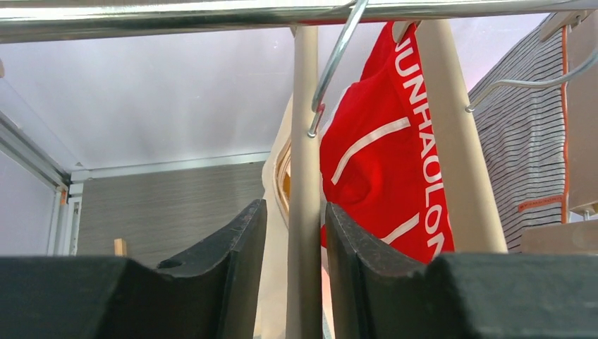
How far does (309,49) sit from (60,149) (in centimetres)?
59.5

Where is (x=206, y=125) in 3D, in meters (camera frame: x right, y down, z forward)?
(-0.179, -0.089, 0.591)

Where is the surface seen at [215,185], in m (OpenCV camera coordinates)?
(-0.178, 0.030, 0.650)

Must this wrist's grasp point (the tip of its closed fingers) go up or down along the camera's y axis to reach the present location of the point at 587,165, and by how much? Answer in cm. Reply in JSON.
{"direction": "up", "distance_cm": 2.2}

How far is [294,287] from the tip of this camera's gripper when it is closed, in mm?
39

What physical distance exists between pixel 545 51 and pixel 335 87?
0.322 meters

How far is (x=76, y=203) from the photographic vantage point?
0.591 m

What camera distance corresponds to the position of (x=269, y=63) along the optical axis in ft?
1.604

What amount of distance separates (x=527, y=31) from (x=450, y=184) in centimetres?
55.5

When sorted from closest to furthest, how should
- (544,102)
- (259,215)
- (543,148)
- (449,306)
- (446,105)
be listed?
(449,306) → (259,215) → (446,105) → (543,148) → (544,102)

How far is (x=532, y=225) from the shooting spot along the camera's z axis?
23.3 centimetres

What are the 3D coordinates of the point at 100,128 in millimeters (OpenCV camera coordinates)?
(-353, -76, 538)

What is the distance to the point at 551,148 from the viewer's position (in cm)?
25.7

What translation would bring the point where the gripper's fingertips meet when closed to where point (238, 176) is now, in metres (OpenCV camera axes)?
(-0.129, -0.006, 0.518)

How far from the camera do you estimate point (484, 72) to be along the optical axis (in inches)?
24.51

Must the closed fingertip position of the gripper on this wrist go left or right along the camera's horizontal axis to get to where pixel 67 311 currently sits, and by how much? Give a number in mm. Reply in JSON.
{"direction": "left", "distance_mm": 21}

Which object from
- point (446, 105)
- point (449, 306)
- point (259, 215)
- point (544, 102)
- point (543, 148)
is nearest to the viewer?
point (449, 306)

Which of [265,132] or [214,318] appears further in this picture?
[265,132]

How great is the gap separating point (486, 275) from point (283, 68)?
0.505m

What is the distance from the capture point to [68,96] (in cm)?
46.2

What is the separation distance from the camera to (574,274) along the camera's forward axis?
33 millimetres

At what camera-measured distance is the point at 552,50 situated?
11.78 inches

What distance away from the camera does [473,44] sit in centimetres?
54.4

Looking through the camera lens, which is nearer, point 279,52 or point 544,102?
point 544,102

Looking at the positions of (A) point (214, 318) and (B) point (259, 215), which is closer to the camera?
(A) point (214, 318)

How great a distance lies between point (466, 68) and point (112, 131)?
0.686 metres

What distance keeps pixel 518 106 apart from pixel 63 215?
748mm
